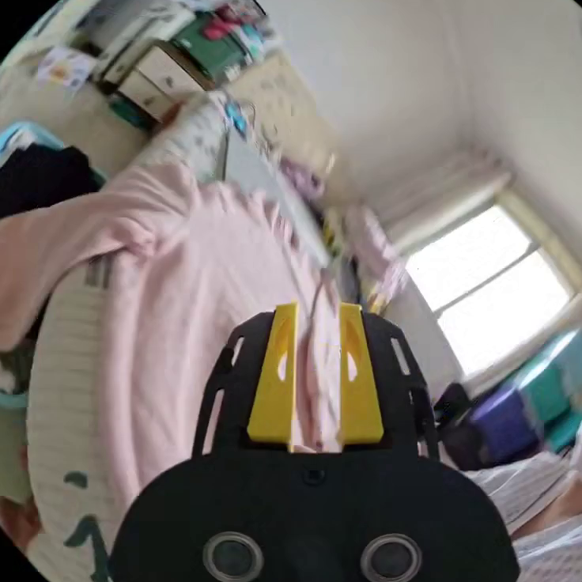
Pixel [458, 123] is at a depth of 1.95 m.
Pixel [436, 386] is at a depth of 1.64 m.
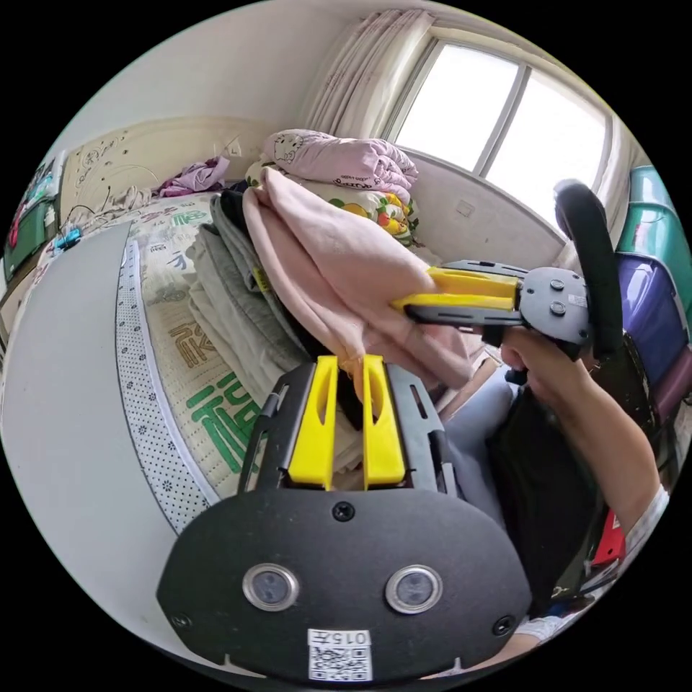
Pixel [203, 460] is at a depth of 0.17 m.
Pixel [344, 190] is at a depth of 0.71 m.
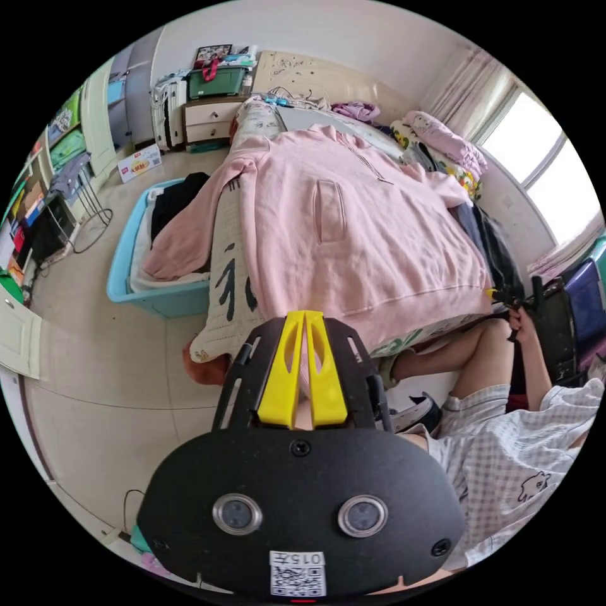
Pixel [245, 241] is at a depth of 0.22 m.
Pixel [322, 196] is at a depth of 0.28 m.
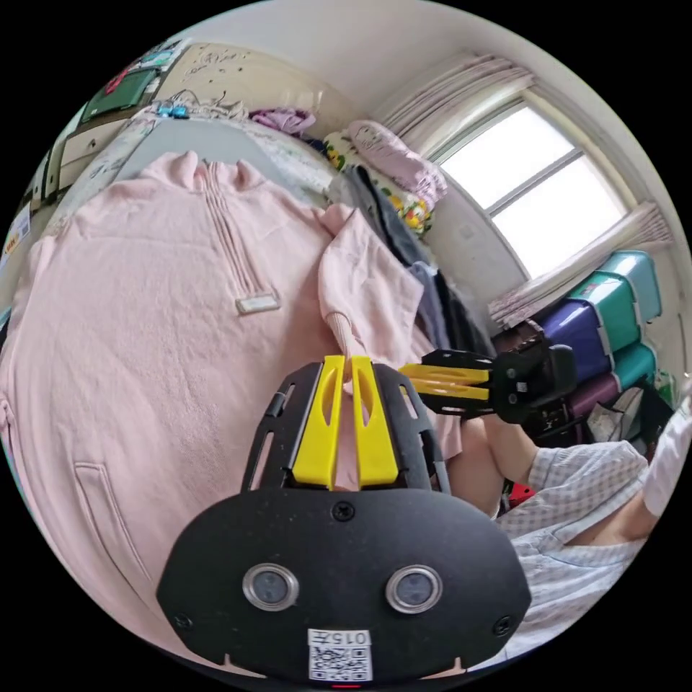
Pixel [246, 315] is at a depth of 0.21 m.
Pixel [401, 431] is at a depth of 0.07 m.
